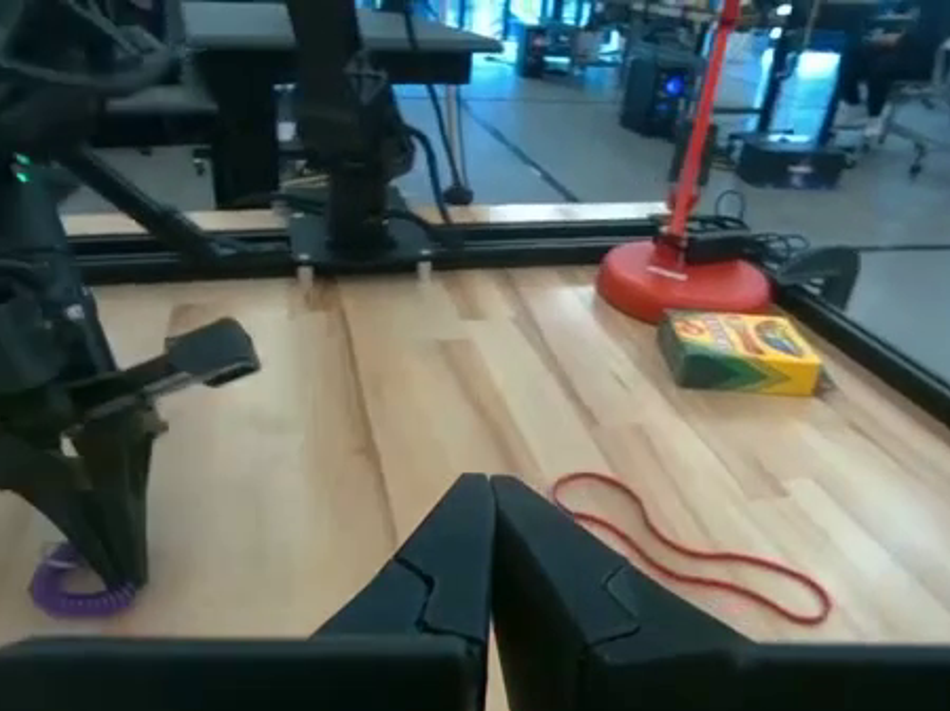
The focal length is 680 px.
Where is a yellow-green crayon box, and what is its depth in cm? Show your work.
Location: (731, 351)
Endpoints: (662, 348), (818, 357)
Size in the image = √((818 − 662)² + (357 − 348)²) = 156 px
Physical size ≈ 10.6 cm
Depth = focal length × physical size ÷ size in the image = 680 × 10.6 ÷ 156 = 46.2 cm
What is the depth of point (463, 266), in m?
0.653
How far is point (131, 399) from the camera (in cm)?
30.5
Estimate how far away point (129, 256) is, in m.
0.586
